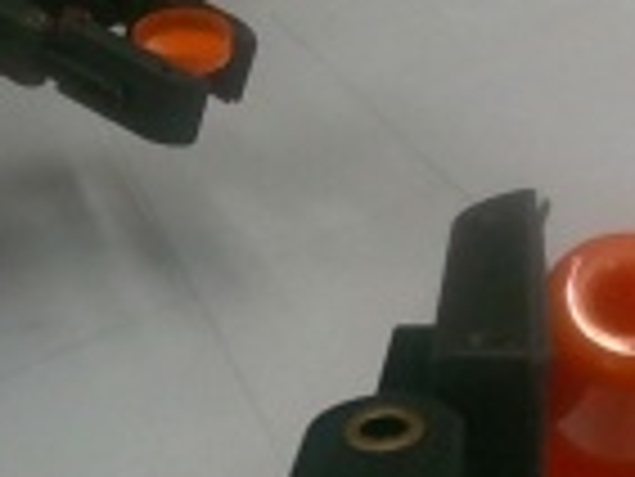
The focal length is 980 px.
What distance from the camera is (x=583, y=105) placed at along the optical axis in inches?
14.17

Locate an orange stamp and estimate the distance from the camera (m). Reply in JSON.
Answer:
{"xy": [628, 380], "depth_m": 0.086}

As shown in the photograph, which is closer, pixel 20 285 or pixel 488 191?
pixel 488 191

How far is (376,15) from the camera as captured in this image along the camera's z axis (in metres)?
0.471

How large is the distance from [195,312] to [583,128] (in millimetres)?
150

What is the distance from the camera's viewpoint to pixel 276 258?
1.089ft

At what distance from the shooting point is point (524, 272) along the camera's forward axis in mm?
81

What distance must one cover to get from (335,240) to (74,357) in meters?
0.086

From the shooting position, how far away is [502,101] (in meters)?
0.379

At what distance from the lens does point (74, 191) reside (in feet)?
1.316

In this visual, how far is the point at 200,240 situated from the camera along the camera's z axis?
352 mm

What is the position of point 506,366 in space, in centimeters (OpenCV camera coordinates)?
(1.4, 1.0, 7.2)

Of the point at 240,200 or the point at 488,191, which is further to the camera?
the point at 240,200

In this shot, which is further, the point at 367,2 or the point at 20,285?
the point at 367,2

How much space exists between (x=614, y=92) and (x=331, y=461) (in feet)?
1.064

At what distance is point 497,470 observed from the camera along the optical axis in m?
0.074

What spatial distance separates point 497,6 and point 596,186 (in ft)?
0.524

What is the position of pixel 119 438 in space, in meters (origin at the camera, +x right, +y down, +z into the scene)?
(-0.051, 0.054, 0.282)
